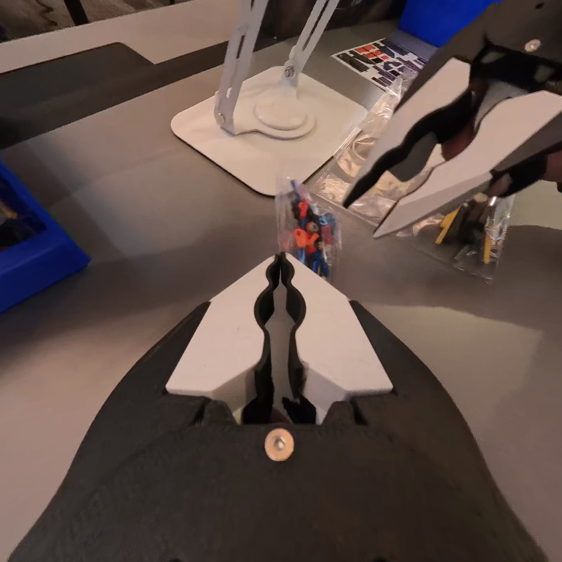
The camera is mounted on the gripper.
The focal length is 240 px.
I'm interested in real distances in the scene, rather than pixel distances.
The segment joining the spot at pixel (155, 315) and the spot at pixel (281, 163) has a length of 20.0 centimetres.
A straight line from the spot at pixel (373, 202) to the spot at pixel (173, 452) would be 27.0 centimetres long.
Out of the spot at pixel (173, 452) and the spot at pixel (171, 194), the one further from the camera is the spot at pixel (171, 194).
Of the spot at pixel (341, 160) and the spot at pixel (456, 280), the one with the larger depth is the spot at pixel (341, 160).
The camera is separated from the spot at pixel (281, 163) by 26.1 centimetres.
